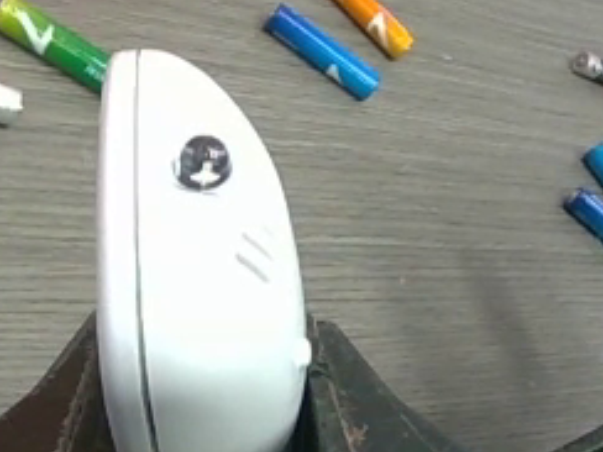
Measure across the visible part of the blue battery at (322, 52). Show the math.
Actual size ~ 4.3 cm
Endpoints: (271, 14), (374, 91)
Size in the image = sqrt((374 - 271)**2 + (91 - 14)**2) = 129 px
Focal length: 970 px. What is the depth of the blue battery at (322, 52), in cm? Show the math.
Depth = focal length * actual size / size in the image = 970 * 4.3 / 129 = 32.3 cm
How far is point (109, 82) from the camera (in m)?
0.10
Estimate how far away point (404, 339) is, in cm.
28.2
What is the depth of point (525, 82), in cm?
40.3
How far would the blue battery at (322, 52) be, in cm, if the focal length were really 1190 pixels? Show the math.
Depth = focal length * actual size / size in the image = 1190 * 4.3 / 129 = 39.7 cm
